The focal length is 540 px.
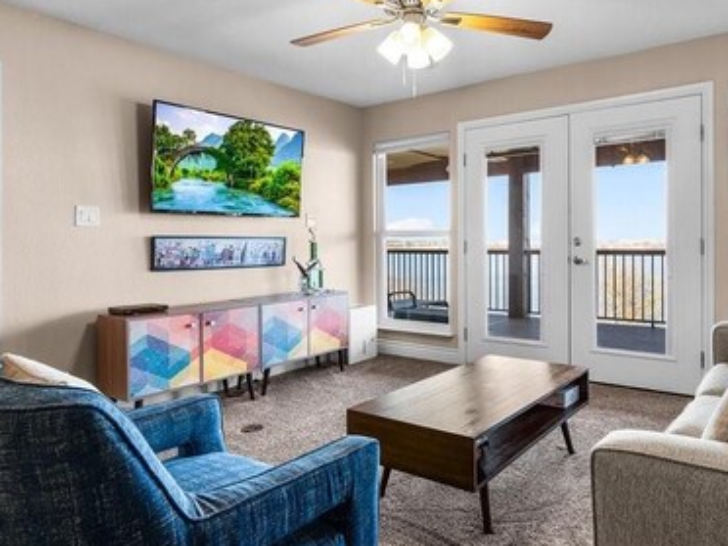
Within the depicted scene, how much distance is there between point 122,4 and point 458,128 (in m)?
2.61

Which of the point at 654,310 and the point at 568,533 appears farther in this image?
the point at 654,310

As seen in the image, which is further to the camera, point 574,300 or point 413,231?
point 413,231

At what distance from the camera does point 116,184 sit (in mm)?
3747

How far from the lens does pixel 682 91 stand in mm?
3395

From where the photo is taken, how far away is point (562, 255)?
4015 mm

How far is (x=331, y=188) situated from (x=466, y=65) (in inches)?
66.9

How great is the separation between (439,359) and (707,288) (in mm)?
2265

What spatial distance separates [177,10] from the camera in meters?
3.20

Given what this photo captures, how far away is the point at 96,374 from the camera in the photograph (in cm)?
369

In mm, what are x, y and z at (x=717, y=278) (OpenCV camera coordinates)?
(2352, 39, 3326)

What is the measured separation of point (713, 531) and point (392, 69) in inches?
150

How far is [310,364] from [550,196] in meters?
2.46

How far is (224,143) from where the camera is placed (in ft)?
13.5

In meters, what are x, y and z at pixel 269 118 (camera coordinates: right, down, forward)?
(-0.76, -1.29, 4.53)

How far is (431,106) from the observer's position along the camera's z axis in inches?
187

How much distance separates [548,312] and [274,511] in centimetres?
344

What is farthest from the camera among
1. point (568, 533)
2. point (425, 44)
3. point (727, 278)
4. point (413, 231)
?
point (413, 231)

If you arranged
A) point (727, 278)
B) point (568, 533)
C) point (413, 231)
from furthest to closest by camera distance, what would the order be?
point (413, 231) > point (727, 278) > point (568, 533)

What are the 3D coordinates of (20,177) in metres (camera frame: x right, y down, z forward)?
(-1.95, -0.56, 3.34)

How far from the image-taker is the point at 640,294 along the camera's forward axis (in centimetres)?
383

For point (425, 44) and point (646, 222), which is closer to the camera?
point (425, 44)

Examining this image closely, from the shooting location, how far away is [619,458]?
3.22 ft
